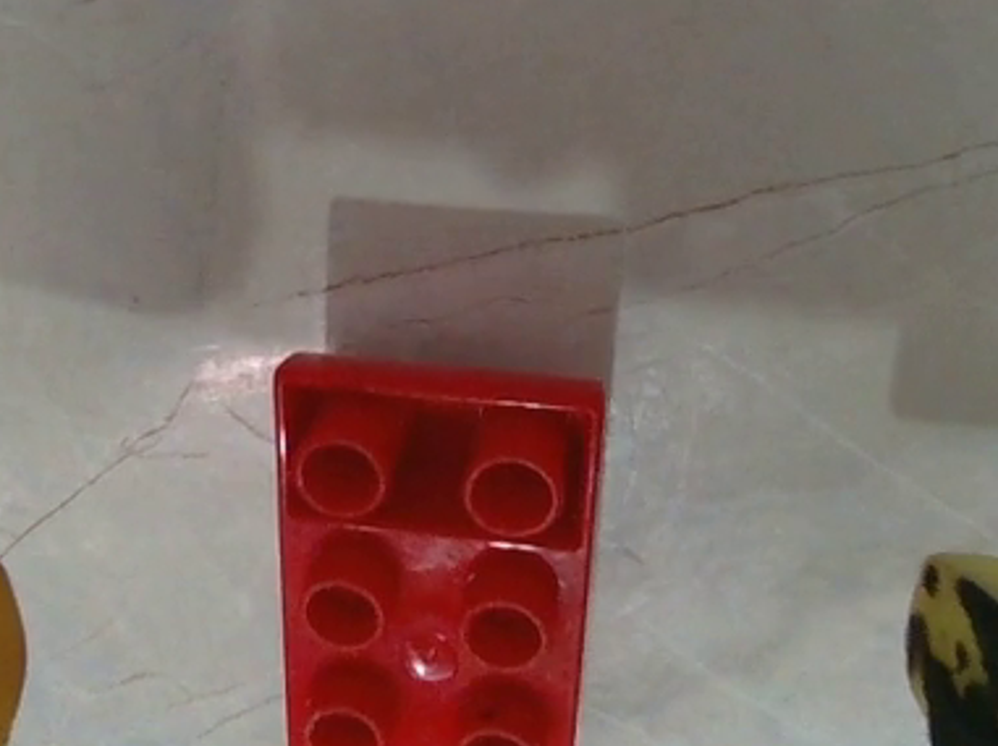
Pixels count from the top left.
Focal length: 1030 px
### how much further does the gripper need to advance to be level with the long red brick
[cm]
1.1 cm

